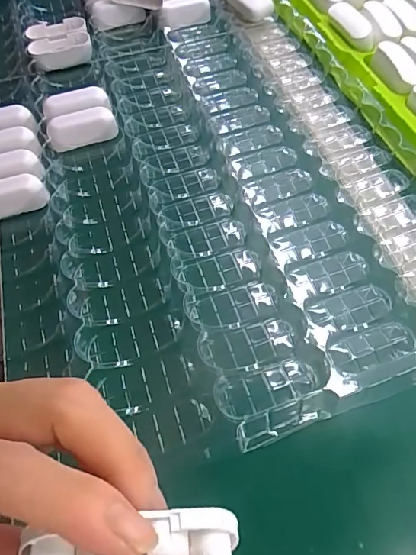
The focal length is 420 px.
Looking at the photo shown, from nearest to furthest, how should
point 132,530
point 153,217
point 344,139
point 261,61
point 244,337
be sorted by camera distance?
point 132,530
point 244,337
point 153,217
point 344,139
point 261,61

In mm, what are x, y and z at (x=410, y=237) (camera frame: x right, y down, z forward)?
(163, -33, 340)

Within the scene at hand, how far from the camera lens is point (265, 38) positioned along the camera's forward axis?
46.6 centimetres

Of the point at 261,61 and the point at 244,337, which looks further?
the point at 261,61

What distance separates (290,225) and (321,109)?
0.144 metres

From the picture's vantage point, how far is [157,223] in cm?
34.6

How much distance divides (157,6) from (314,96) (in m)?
0.217

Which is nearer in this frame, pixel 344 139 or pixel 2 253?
pixel 2 253

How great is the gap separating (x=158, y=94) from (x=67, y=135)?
0.111 metres

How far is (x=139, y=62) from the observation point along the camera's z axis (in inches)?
17.91

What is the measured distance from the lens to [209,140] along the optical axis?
39.9cm

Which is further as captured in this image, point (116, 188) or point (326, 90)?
point (326, 90)

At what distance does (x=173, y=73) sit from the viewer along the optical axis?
44.3 cm

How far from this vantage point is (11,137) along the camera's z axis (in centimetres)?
37.4

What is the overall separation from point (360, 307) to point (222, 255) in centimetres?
11.0

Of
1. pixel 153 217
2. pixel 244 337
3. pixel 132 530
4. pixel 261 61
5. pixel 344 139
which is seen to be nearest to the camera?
pixel 132 530

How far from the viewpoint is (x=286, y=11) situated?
0.478m

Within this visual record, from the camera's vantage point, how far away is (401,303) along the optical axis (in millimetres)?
315

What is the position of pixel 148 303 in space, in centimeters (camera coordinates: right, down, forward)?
(-4.5, 1.9, 32.4)

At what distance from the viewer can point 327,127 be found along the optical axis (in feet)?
1.307

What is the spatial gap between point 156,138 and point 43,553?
0.348m

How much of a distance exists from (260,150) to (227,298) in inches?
6.04

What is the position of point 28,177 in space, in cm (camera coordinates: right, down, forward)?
(-15.3, -8.5, 35.2)
